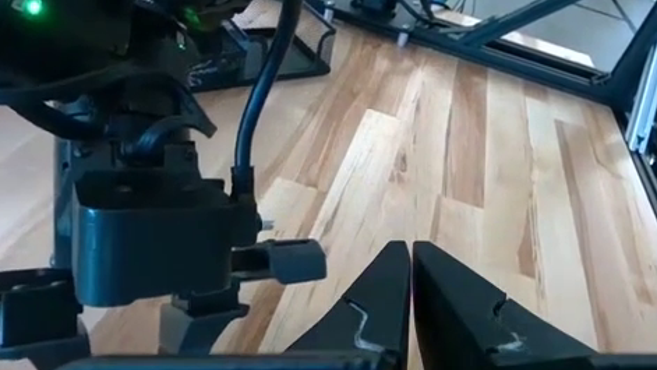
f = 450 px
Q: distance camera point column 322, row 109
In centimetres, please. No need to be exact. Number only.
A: 47
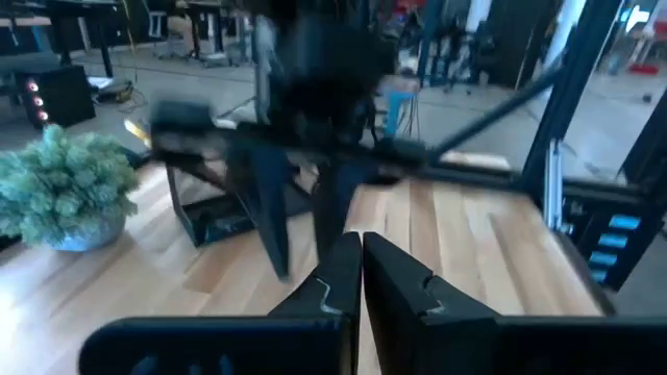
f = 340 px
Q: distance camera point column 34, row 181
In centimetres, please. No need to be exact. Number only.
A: 34
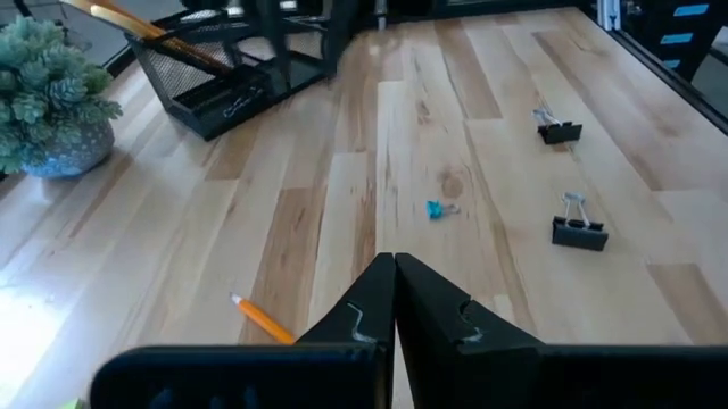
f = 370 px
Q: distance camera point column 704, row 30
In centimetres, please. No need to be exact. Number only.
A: 58
